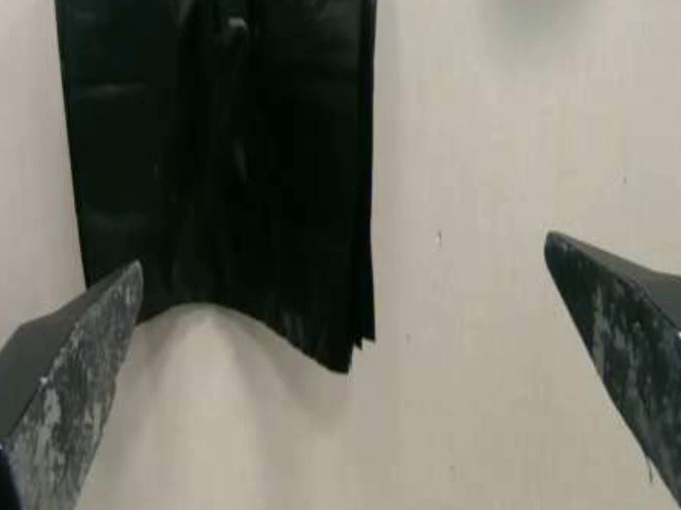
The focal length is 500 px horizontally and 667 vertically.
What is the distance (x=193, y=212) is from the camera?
1.460 feet

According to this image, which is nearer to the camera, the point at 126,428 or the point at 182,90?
the point at 182,90

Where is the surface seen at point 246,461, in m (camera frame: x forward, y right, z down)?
(0.535, -0.101, 0.164)

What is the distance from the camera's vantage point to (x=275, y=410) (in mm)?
518

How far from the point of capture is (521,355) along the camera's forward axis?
47.0 centimetres

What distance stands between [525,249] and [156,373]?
378 millimetres

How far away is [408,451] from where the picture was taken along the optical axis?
0.51 m

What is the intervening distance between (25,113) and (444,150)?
0.42m

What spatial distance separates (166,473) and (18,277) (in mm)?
229

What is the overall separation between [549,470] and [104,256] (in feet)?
1.42

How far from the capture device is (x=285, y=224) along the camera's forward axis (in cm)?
40.6

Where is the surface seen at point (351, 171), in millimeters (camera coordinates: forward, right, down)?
(347, 7, -44)

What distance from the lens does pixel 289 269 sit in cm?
41.1

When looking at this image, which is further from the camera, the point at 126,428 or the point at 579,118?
the point at 126,428

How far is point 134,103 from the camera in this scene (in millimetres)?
394

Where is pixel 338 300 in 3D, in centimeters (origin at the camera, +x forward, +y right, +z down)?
(37.1, -0.2, 2.5)

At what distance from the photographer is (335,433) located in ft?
1.69

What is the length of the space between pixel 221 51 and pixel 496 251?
0.27 meters

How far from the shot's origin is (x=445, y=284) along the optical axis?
46.5 cm

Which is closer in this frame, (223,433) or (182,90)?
(182,90)

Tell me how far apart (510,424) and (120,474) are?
1.372ft
